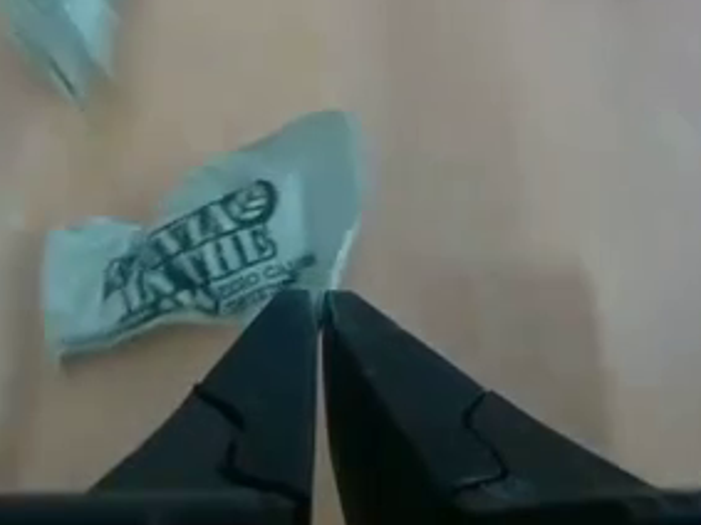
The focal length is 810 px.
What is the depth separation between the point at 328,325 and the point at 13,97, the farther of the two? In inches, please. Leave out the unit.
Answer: 1.4
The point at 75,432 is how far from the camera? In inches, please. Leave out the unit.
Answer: 4.6
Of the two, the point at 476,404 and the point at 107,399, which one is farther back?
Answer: point at 107,399
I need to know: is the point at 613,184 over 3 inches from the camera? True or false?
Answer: True
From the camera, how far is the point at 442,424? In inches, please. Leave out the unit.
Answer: 2.8
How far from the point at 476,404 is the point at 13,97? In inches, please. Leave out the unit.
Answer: 3.8
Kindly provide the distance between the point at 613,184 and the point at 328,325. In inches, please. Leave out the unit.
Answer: 2.4
